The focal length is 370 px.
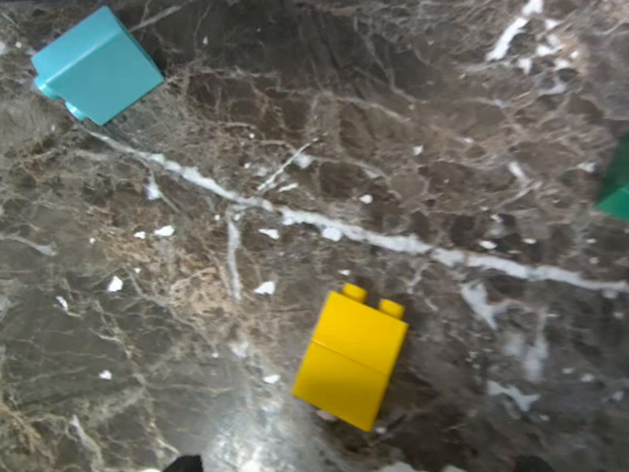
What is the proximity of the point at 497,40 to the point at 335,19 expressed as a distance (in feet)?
0.258

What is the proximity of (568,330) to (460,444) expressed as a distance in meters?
0.059

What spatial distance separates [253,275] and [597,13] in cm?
19.3

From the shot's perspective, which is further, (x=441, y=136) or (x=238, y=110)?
(x=238, y=110)

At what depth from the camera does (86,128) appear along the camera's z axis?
7.96 inches

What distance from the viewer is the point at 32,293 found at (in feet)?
0.607

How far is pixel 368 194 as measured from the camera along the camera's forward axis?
164mm

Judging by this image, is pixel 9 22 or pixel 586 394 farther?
pixel 9 22

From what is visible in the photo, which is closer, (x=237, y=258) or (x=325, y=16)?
(x=237, y=258)

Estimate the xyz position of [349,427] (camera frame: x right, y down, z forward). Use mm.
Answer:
(14, 71, 143)

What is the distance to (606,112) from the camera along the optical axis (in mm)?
152

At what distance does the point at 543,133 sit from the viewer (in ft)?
0.509

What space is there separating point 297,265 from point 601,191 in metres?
0.131

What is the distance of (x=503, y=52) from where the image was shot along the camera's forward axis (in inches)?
6.61

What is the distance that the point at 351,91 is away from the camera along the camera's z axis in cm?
17.8

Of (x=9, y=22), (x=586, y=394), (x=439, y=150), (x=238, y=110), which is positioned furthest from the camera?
(x=9, y=22)

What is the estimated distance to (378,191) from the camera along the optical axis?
16.4cm

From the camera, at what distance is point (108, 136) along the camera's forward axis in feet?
0.651

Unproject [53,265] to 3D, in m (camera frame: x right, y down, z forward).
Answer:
(-0.119, 0.014, 0.186)

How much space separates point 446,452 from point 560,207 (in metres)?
0.104

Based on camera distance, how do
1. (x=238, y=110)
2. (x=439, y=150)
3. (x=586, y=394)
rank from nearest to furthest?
(x=586, y=394) → (x=439, y=150) → (x=238, y=110)

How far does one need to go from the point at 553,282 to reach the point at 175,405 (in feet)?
0.534

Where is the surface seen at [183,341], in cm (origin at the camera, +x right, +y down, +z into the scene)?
(-5.5, 4.3, 16.5)
